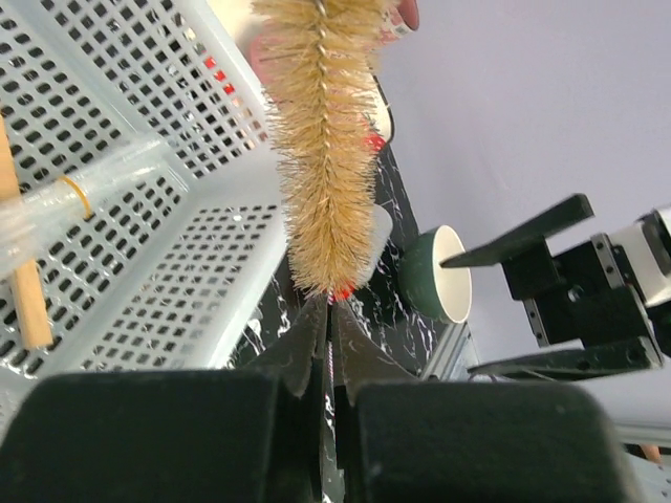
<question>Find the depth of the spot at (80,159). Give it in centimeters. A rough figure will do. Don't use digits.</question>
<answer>twenty-eight centimetres</answer>
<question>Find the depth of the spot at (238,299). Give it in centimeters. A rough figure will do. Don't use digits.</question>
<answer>twenty-five centimetres</answer>
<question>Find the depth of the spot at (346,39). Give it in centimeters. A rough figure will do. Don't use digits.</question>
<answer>nine centimetres</answer>
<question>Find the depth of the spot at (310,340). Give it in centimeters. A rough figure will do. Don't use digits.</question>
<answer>ten centimetres</answer>
